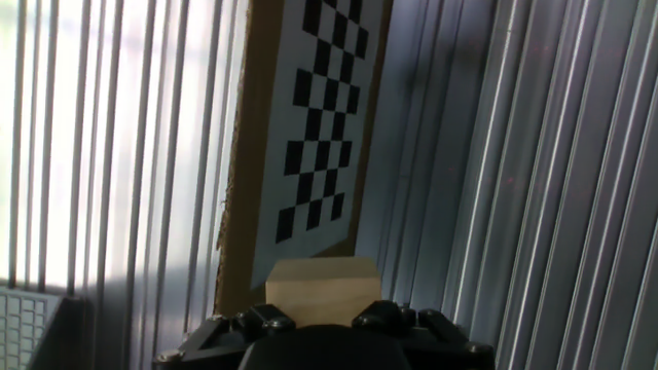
In the real scene, the surface at (502, 71) and the surface at (605, 138) are separated by 0.145 m, point to point.
In the real scene, the surface at (261, 165) and the surface at (31, 122) are separated by 0.407 m, point to point.
In the real scene, the surface at (402, 182) and the surface at (369, 132) are separated by 0.075 m, point to point.
Measured from the camera, the surface at (31, 122) is 0.584 m away.
The distance from the camera to the surface at (261, 165) comes out to 0.347 m.
The distance between the lens and the surface at (66, 176) is 0.592 m.
The picture puts the surface at (502, 71) at a depth of 0.546 m.
In this image, the depth of the surface at (369, 132) is roughly 0.556 m.
